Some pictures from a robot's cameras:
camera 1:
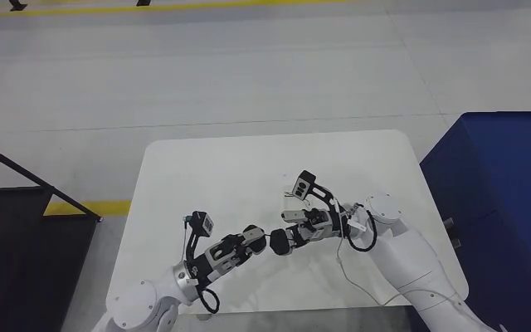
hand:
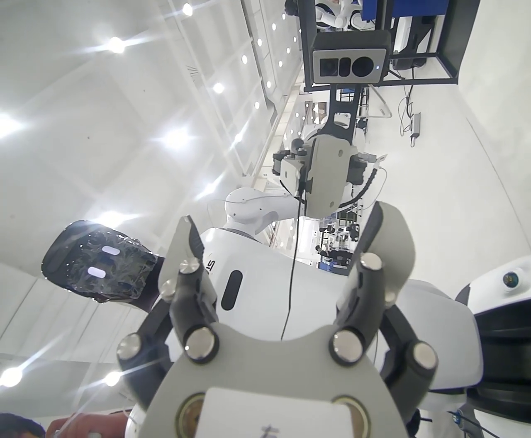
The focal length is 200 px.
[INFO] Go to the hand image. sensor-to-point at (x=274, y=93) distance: 6.3 metres
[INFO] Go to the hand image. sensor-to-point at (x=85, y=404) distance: 3.1 metres
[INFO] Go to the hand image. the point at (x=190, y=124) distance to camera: 4.2 metres
